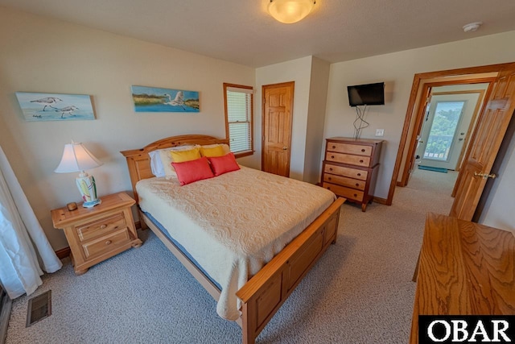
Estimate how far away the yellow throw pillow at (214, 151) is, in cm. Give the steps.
Edges: (200, 152), (224, 149)
Actual size: about 36.5 cm
Size in pixels = sqrt((224 - 200)^2 + (152 - 149)^2) = 24 px
Focal length: about 190 px
Distance from the camera = focal length * actual size / size in pixels = 190 * 36.5 / 24 = 289.0 cm
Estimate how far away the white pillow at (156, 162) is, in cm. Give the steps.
Edges: (154, 150), (159, 177)
Actual size: about 36.1 cm
Size in pixels = sqrt((159 - 154)^2 + (177 - 150)^2) = 27 px
Distance from the camera = focal length * actual size / size in pixels = 190 * 36.1 / 27 = 254.0 cm
